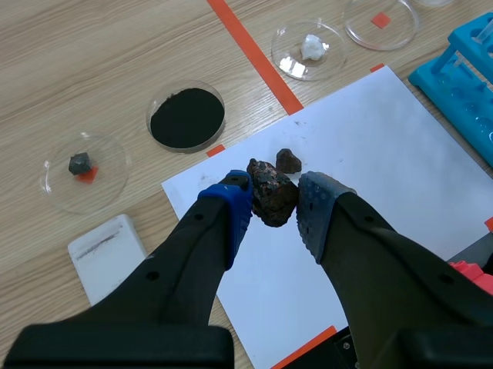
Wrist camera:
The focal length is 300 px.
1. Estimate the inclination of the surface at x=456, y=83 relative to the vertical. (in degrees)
86
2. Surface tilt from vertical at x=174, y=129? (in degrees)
88
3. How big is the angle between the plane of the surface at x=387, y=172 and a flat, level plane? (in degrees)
1
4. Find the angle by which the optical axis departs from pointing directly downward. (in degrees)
21
